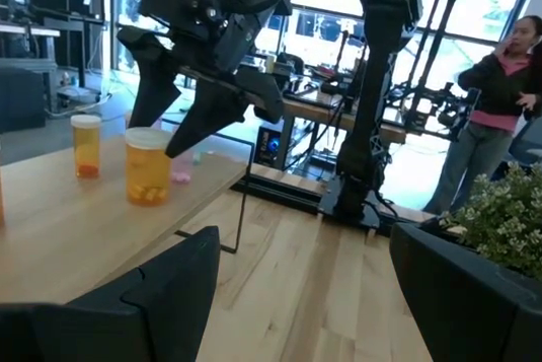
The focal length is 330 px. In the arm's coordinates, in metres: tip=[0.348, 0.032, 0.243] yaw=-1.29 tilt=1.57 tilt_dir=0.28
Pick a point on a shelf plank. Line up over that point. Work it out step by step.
Shelf plank: pixel (99, 228)
Where the gripper would land: below the image
Gap right in the image ≈ -0.136 m
Gap up in the image ≈ 0.140 m
Image right, in the arm's axes = (cos(yaw), sin(yaw)) = (cos(-1.29), sin(-1.29)) = (0.277, -0.961)
Image up, in the arm's axes = (-sin(yaw), cos(yaw)) = (0.961, 0.277)
Move = gap right × image right + gap up × image up = -0.136 × (0.277, -0.961) + 0.140 × (0.961, 0.277) = (0.097, 0.169) m
New position = tip + move = (0.348, 0.032) + (0.097, 0.169) = (0.445, 0.201) m
Length of the move = √(0.097² + 0.169²) = 0.195 m
Already lined up (within 0.02 m)? 0.195 ≥ 0.02, so no
